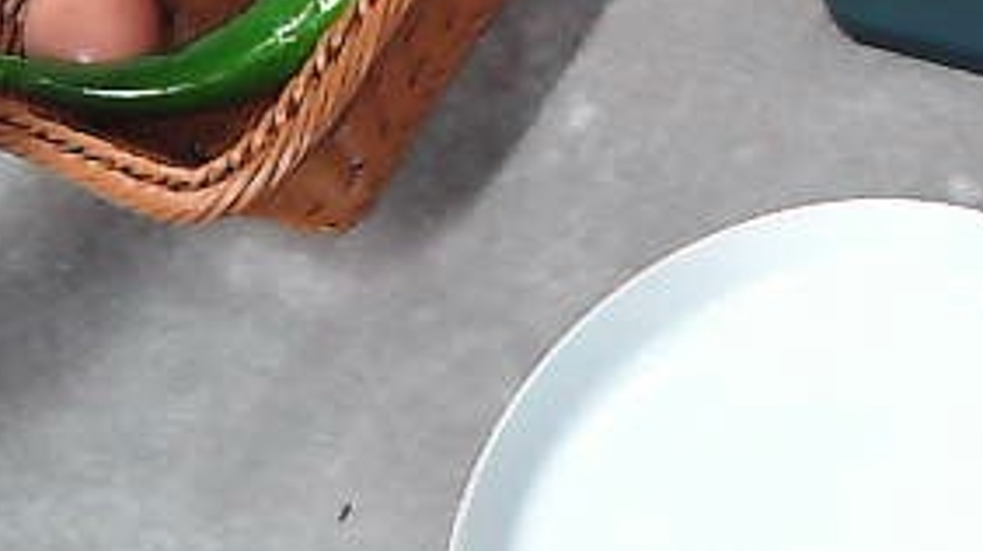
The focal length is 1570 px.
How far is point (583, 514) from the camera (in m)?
0.399
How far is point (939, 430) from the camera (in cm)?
37.1
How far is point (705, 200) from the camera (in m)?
0.439
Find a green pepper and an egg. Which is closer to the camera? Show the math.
Green pepper: at (270, 40), depth ≈ 49.0 cm
Egg: at (92, 12), depth ≈ 54.0 cm
Depths: 49.0 < 54.0
Closer to the camera: green pepper
